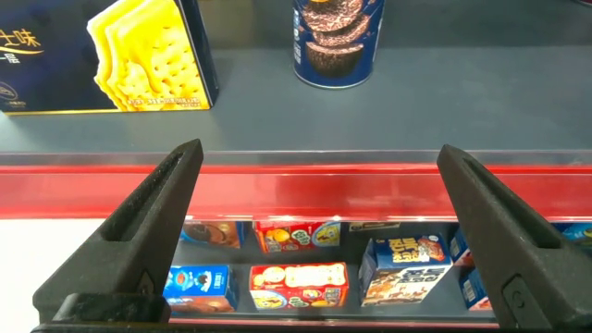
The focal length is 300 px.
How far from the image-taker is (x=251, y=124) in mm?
206

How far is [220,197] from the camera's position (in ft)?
0.645

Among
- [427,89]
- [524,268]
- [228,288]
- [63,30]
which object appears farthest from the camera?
[228,288]

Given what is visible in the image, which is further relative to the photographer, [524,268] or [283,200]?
[283,200]

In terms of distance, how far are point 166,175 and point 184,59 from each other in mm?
112

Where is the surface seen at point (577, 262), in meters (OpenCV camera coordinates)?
(0.068, 0.022, 0.073)

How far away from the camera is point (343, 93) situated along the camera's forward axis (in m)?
0.222

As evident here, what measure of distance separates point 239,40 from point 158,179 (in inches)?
8.02

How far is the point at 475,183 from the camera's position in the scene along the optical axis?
0.098m

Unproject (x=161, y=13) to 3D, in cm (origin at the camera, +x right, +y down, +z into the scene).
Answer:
(-7.4, -8.7, 16.6)

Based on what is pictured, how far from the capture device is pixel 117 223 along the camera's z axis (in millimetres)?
83

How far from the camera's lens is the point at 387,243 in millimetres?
409

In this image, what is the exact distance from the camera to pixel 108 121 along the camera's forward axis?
21.0 cm

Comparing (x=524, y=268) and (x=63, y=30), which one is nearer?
(x=524, y=268)

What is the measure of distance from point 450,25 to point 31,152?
1.138 ft

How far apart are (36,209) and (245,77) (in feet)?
0.571

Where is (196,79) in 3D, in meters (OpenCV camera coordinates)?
(-0.065, -0.060, 0.197)

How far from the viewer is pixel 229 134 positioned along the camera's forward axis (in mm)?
201

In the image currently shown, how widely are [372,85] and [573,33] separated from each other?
8.07 inches

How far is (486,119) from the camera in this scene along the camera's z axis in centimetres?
20.5

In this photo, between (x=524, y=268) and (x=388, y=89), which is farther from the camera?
(x=388, y=89)

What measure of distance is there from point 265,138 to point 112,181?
10.2 cm

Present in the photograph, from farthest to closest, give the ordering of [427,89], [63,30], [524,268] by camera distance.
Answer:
[427,89] → [63,30] → [524,268]
